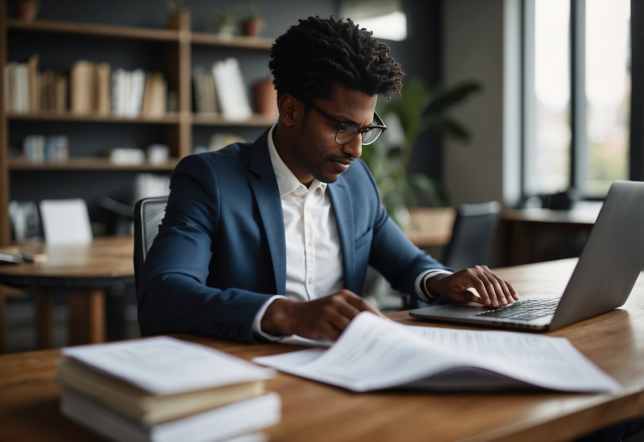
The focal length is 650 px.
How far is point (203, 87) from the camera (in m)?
4.785
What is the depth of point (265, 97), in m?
4.980
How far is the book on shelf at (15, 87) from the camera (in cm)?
418.8
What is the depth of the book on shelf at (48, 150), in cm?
438.7
